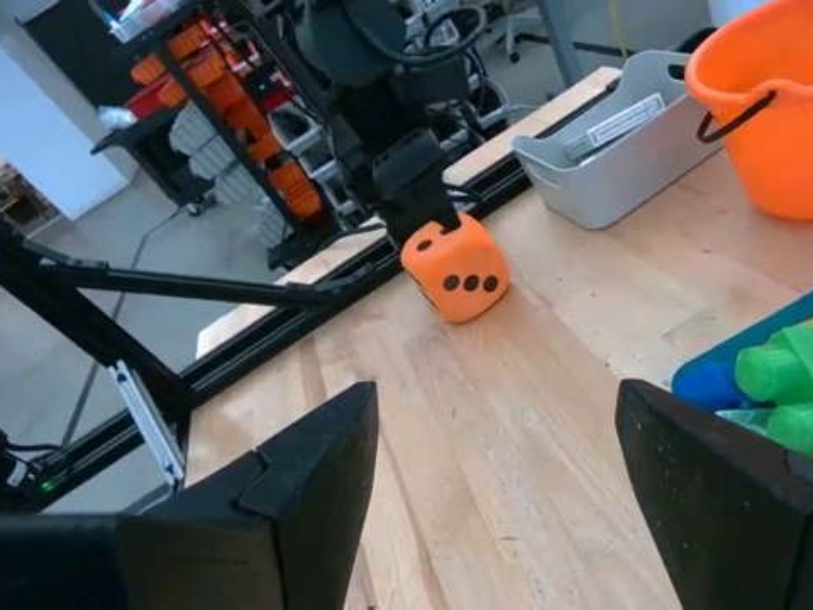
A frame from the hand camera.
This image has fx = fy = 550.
forward end effector travel left to the die: 398 mm
